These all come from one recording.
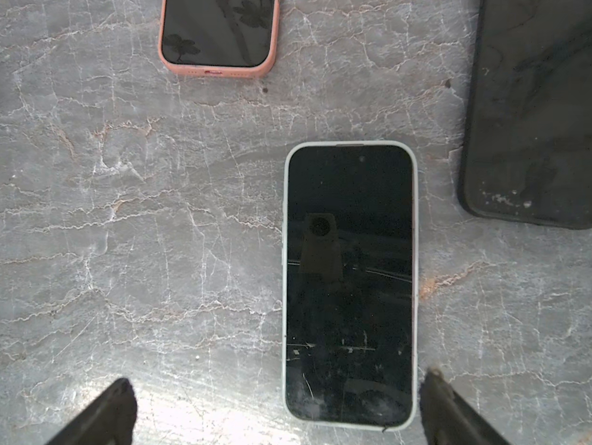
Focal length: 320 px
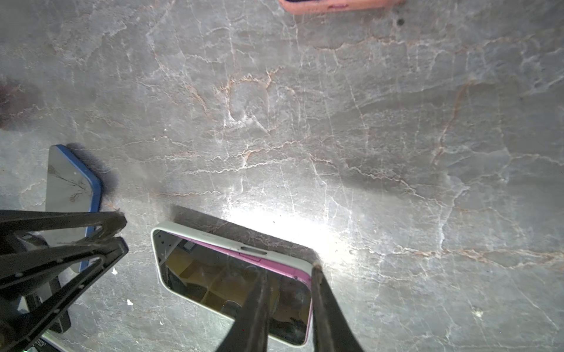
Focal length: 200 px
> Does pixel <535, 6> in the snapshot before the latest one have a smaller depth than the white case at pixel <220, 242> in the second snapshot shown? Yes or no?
no
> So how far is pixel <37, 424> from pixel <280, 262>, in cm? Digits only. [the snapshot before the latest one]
19
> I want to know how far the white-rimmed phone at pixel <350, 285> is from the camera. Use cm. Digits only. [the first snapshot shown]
19
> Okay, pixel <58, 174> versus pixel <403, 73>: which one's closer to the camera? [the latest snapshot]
pixel <403, 73>
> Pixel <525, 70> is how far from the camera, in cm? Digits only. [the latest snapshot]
9
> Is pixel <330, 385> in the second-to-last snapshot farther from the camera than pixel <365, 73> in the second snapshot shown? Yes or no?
yes
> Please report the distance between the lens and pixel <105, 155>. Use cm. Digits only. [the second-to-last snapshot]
20
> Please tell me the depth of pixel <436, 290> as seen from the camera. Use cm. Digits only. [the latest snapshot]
13
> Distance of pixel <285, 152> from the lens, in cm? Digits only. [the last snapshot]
14
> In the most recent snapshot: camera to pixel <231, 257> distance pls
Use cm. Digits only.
16
